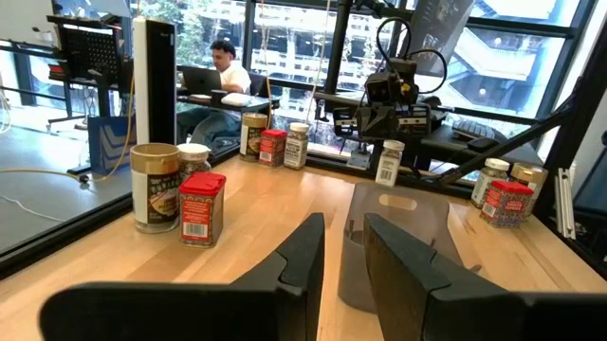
Query: left or right for the tan-brown-lidded jar seen at (155, 156)
Result: left
Query: left or right for the red spice box seen at (201, 189)
Result: left
Query: Is the tan-brown-lidded jar seen at (155, 156) still farther away than 10 cm along the line the tool tip is pointing?
Result: Yes.
